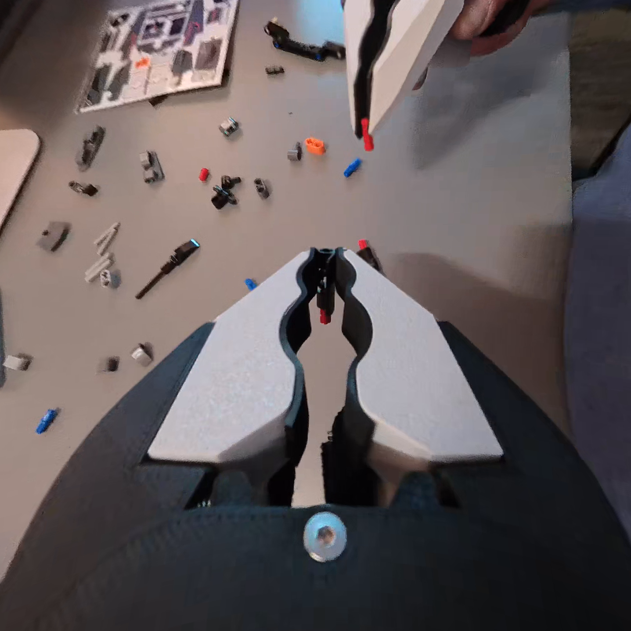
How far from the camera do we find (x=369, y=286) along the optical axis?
109 mm

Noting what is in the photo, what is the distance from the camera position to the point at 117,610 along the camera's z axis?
0.046 m

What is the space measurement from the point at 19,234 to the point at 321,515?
379 mm

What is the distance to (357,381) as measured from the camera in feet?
0.258

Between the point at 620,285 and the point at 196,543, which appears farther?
the point at 620,285

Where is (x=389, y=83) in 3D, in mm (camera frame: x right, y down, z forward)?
(34, -105, 152)

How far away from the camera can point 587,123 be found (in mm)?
996

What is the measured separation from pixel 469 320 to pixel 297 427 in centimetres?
16.6

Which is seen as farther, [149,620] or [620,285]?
[620,285]

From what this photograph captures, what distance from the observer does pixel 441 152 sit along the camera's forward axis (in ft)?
0.802

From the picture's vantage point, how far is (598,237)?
0.579ft

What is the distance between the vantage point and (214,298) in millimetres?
252

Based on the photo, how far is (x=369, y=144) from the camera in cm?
17.2

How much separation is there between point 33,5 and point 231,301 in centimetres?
50.8

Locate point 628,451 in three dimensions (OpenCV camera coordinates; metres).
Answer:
(0.131, 0.057, 0.148)

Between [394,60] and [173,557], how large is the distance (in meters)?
0.182

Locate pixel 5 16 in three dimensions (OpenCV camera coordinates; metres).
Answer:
(-0.385, -0.373, 0.430)

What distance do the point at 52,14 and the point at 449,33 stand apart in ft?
1.671

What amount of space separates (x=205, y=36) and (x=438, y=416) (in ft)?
1.351

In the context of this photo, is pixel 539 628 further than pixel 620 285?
No

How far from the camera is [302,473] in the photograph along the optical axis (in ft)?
0.681
